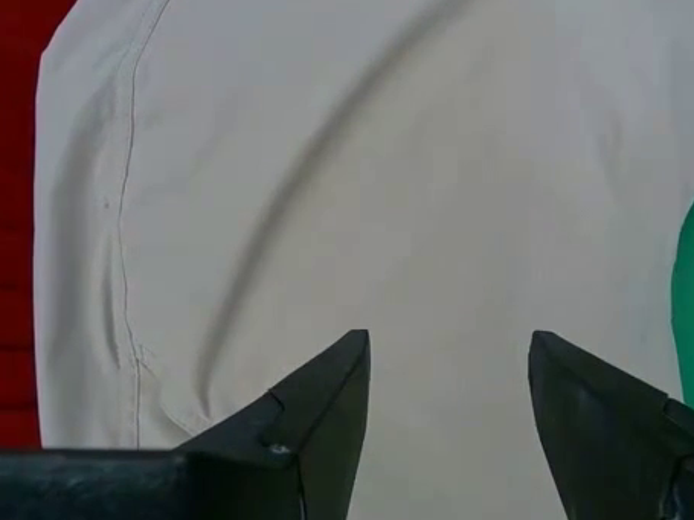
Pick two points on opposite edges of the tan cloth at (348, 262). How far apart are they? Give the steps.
Actual size ≈ 32.9 cm
Endpoints: (35, 262), (671, 262)
Size in the image = 671 − 35 = 636 px
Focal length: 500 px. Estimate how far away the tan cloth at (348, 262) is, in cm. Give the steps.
Depth = focal length × actual size ÷ size in the image = 500 × 32.9 ÷ 636 = 25.9 cm
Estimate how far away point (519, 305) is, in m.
0.239
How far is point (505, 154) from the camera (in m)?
0.237
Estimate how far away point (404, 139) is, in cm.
24.3
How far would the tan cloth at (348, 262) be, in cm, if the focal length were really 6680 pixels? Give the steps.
Depth = focal length × actual size ÷ size in the image = 6680 × 32.9 ÷ 636 = 345.6 cm
